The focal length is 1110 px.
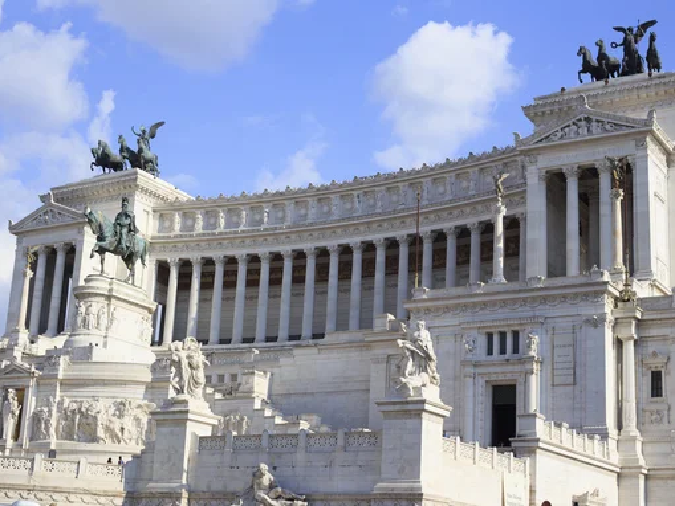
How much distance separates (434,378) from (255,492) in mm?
7294

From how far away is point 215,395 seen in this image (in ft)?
192

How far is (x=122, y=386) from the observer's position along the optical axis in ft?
196

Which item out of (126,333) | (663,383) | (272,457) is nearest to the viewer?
(272,457)

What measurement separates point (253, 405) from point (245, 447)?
57.8 ft

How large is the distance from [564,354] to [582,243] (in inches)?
881

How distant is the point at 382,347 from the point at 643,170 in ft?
68.6

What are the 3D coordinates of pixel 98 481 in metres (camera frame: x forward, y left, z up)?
(41.79, 8.94, -8.57)

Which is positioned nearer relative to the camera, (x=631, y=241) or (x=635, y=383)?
(x=635, y=383)

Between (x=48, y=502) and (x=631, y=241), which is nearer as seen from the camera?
(x=48, y=502)

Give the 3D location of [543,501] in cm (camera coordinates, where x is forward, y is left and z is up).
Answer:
(4398, -815, -986)

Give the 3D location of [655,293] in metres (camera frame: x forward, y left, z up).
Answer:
(65.91, -18.94, -2.41)

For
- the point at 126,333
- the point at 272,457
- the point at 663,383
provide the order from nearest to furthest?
1. the point at 272,457
2. the point at 663,383
3. the point at 126,333

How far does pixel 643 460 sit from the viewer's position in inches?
2122

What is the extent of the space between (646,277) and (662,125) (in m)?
13.6

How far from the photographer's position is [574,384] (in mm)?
54987

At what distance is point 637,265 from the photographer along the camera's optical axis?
2689 inches

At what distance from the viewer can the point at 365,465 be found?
36.7 m

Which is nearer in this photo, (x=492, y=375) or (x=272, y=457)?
(x=272, y=457)

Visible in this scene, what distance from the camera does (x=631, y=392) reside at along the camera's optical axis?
182 ft

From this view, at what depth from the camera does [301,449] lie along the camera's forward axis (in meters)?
38.3

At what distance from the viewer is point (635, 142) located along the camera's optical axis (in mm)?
69416

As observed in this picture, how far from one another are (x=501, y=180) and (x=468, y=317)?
1733 cm
